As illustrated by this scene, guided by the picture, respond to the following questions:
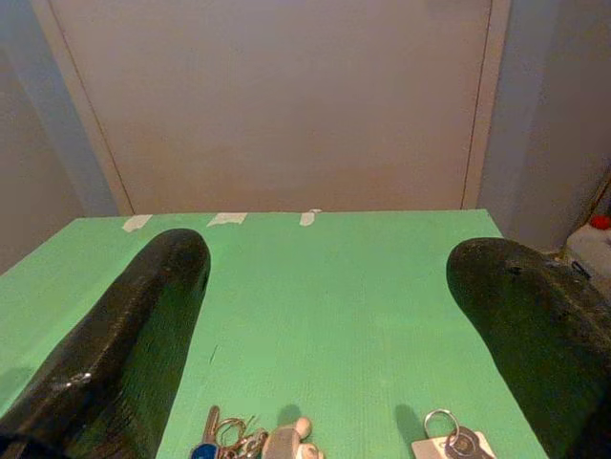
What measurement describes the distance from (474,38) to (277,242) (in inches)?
25.38

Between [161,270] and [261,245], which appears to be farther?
[261,245]

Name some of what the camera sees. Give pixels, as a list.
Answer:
- metal ring (440, 411)

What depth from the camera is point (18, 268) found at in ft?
1.64

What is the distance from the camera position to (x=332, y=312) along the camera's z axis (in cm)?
37.0

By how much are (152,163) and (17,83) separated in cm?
31.9

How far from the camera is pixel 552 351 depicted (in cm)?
6.9

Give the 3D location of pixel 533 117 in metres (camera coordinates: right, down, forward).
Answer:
(0.520, -0.245, 0.870)

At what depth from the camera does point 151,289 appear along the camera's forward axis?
72 millimetres

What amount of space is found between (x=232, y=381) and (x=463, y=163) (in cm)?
80.4

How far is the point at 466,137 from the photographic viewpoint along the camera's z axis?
895mm

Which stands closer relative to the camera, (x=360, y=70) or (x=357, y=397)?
(x=357, y=397)

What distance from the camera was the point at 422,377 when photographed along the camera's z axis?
0.975 ft

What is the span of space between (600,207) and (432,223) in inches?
28.04

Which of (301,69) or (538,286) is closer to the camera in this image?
(538,286)

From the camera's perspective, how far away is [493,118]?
0.87m

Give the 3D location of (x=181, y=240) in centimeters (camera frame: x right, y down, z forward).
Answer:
(-2.9, 0.4, 9.4)

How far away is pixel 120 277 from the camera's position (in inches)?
2.98
